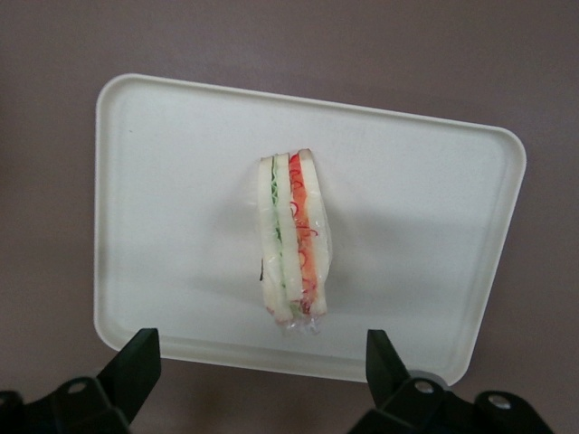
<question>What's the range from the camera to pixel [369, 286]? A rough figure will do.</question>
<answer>35 cm</answer>
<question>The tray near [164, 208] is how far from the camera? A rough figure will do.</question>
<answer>33 cm</answer>
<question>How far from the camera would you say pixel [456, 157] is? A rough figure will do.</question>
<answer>32 cm</answer>
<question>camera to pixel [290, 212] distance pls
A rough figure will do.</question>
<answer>27 cm</answer>
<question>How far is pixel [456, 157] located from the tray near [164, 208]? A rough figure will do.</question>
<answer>27 cm</answer>
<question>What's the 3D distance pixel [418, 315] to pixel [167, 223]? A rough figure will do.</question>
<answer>26 cm</answer>
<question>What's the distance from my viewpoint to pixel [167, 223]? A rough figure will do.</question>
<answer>33 cm</answer>
